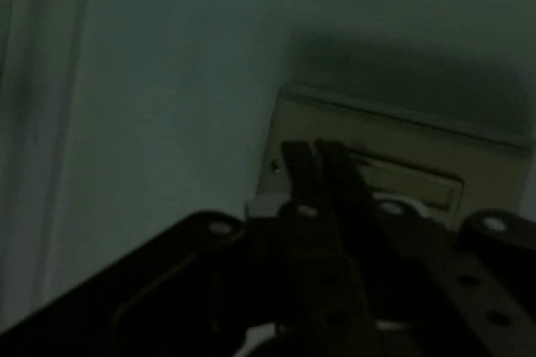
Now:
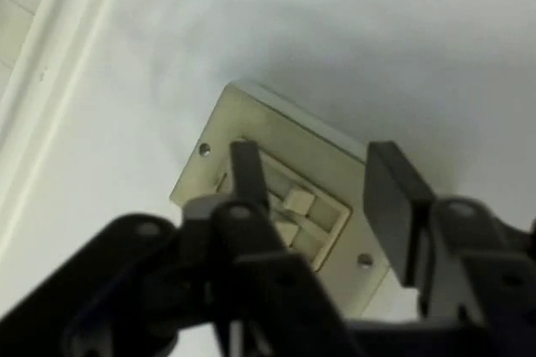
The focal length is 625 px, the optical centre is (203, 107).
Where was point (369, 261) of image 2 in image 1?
hidden
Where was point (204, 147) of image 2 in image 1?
[274, 164]
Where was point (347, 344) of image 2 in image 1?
on the gripper
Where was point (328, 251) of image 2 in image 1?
hidden
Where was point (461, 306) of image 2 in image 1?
on the gripper
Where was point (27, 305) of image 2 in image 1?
on the gripper
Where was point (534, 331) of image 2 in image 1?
on the gripper
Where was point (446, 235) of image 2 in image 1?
on the gripper
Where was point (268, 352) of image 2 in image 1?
on the gripper
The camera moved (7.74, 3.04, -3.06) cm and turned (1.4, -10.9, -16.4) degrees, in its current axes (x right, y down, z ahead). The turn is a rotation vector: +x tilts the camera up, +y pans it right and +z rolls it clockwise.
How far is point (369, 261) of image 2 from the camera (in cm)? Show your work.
In image 1: hidden, so can't triangulate
Estimated depth ≈ 27.0 cm
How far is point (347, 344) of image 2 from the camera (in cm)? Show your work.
In image 1: it moves with the camera, so can't triangulate
Estimated depth ≈ 8.1 cm
